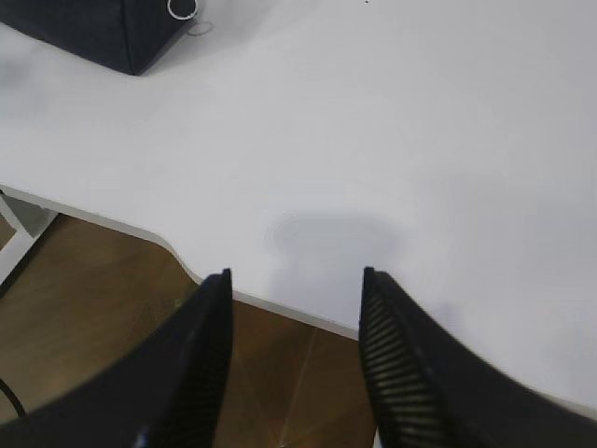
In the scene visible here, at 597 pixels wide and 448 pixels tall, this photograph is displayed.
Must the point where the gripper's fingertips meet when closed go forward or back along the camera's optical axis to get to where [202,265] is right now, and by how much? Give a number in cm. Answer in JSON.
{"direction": "forward", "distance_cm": 22.4}

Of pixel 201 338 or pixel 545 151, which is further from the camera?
pixel 545 151

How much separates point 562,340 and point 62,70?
1.654 feet

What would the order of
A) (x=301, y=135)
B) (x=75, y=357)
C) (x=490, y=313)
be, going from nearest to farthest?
1. (x=490, y=313)
2. (x=301, y=135)
3. (x=75, y=357)

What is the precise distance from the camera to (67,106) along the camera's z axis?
0.44 metres

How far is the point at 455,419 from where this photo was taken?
6.1cm

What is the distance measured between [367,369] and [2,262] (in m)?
1.36

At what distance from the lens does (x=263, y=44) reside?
51.2 centimetres

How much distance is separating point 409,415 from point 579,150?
0.44 m

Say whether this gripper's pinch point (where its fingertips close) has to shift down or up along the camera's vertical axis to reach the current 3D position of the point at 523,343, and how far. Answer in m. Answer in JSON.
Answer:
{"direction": "down", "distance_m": 0.070}

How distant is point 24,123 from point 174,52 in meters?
0.17

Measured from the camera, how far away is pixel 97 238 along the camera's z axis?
129.2 centimetres

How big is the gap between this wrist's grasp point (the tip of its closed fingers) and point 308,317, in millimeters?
220

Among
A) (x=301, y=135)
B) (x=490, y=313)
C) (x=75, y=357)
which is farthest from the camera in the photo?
(x=75, y=357)

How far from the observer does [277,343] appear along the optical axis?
1134 millimetres

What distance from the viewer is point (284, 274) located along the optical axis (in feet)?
1.13

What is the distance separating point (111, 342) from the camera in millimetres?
1125

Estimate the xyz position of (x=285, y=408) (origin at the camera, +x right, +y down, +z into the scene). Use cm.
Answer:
(-3.3, 45.9, 105.1)

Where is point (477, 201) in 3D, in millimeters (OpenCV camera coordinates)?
(152, -5, 395)

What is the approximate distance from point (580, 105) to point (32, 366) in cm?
120.0

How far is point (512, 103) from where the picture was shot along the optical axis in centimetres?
47.3

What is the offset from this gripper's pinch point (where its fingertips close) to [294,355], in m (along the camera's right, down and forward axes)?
(-0.014, 0.336, 0.999)

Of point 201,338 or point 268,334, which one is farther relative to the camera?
point 268,334

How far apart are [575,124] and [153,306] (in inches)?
40.60

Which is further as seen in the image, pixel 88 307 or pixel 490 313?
pixel 88 307

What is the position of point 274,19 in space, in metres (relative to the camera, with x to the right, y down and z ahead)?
(-0.030, -0.221, 0.541)

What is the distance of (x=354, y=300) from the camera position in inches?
13.20
